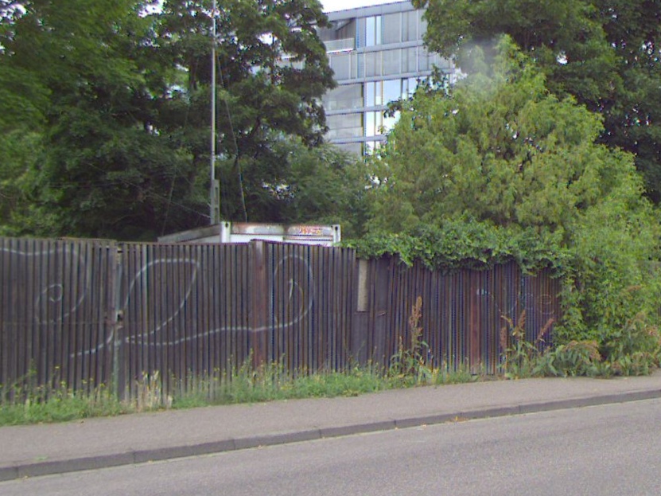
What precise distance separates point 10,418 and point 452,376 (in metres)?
6.15

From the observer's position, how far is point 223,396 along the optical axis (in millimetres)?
10205

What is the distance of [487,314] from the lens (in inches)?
522

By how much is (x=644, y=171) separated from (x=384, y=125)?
7.53 meters

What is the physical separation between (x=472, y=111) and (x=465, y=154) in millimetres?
833

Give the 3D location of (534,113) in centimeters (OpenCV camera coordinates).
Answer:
(451, -283, 1699)

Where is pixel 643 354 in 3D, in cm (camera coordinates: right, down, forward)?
(550, 179, 1329)

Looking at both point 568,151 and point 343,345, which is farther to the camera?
point 568,151

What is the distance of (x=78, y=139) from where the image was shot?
92.9 feet

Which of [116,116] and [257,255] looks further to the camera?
[116,116]

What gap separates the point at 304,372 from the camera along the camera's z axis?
35.8 ft

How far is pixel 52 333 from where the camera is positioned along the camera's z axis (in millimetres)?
9451

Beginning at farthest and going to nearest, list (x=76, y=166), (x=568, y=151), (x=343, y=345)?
(x=76, y=166) > (x=568, y=151) > (x=343, y=345)

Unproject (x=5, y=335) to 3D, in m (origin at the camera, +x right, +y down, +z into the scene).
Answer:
(-3.66, 0.96, 9.19)

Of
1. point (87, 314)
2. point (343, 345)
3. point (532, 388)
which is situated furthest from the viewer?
point (343, 345)

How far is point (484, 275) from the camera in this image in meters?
13.2

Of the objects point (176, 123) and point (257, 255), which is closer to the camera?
point (257, 255)

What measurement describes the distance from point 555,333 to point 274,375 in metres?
5.65

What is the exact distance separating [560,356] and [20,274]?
8.58 m

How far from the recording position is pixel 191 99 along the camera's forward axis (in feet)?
94.7

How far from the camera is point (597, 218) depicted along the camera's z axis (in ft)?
56.2

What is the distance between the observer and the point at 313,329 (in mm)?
11397

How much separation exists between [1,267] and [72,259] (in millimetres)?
755
